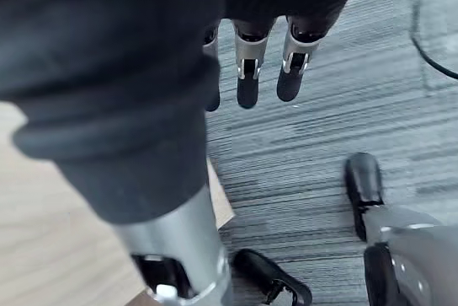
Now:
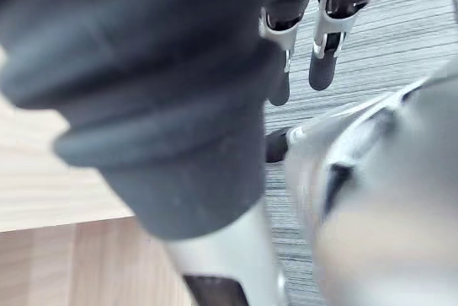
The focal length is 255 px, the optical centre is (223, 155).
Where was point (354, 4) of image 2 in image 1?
moved
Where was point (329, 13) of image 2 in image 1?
moved
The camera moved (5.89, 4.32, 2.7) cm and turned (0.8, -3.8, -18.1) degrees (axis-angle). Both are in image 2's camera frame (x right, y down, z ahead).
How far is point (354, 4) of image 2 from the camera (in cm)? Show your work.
Match in image 1: it moved, so can't triangulate
Estimated depth: about 11.5 cm
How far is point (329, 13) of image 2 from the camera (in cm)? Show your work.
Match in image 1: it moved, so can't triangulate
Estimated depth: about 12.7 cm
